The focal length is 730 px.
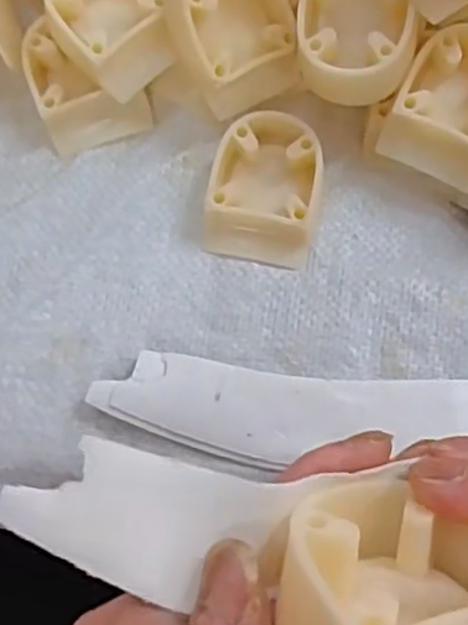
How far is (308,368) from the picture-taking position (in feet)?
0.969

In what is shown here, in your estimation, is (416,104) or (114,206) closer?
(416,104)

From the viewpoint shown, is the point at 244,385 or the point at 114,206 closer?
the point at 244,385

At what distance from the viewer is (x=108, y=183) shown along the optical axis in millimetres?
323

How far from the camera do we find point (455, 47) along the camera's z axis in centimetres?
28.6

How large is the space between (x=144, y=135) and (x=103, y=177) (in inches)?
1.06

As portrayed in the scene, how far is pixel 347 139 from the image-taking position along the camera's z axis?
324mm

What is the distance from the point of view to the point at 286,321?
11.86 inches

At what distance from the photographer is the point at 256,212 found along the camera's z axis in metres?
0.302

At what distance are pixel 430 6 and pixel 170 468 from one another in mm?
208

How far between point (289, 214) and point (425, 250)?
61mm

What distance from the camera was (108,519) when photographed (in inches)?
6.50

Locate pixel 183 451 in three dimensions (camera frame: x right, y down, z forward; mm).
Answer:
(-19, 54, 289)

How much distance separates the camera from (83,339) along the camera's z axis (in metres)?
0.304

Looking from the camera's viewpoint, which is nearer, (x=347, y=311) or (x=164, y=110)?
(x=347, y=311)

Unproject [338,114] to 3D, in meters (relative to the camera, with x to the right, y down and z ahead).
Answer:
(0.048, -0.090, 0.327)

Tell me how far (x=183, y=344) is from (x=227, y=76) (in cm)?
11.2

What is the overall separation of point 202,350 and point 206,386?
0.058 ft

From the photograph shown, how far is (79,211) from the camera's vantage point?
1.047 ft

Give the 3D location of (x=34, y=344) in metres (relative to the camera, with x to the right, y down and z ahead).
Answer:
(-0.081, 0.013, 0.304)

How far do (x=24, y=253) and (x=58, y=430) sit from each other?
0.077m
